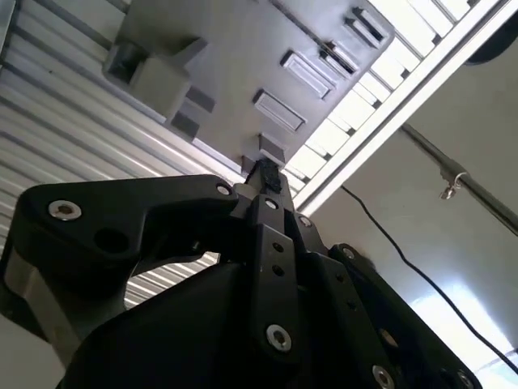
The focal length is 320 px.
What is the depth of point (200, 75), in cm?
32.3
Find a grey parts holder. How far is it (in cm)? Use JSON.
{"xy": [239, 73], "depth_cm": 32.2}
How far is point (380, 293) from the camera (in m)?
0.098
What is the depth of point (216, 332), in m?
0.066
